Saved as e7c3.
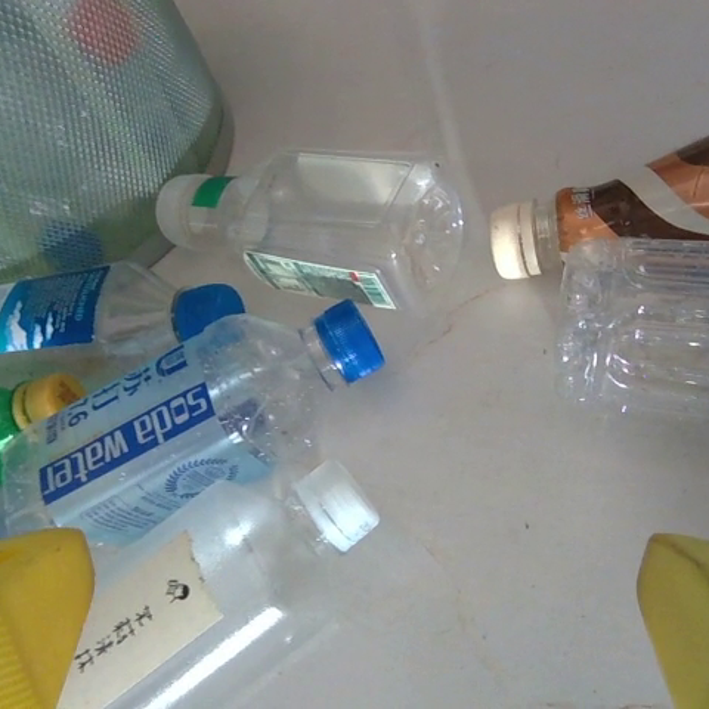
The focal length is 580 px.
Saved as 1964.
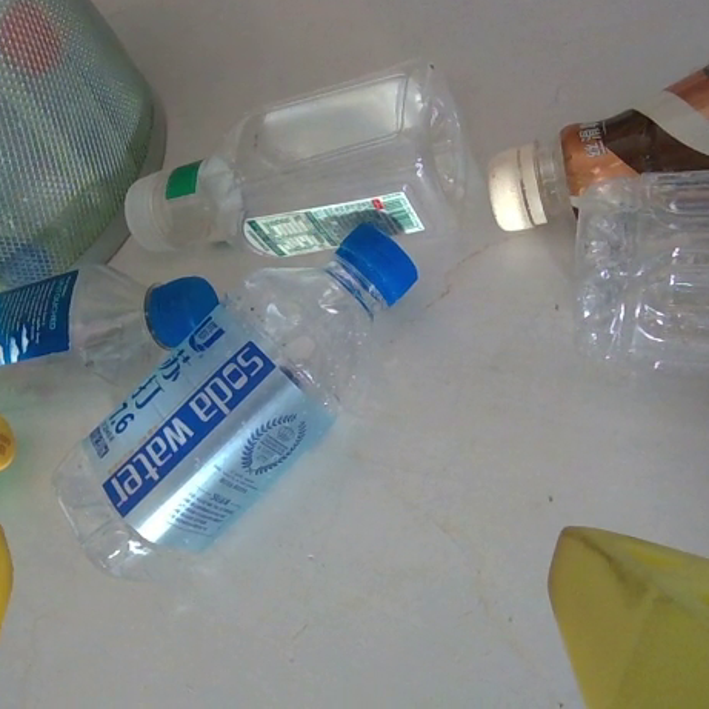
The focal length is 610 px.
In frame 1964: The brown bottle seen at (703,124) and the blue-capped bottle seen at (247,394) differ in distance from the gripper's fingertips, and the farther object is the brown bottle.
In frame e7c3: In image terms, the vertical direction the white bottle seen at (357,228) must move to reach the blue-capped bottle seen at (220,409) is down.
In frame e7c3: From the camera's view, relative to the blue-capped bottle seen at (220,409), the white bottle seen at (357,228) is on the right.
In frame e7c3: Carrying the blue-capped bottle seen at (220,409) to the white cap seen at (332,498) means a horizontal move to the right in the frame.
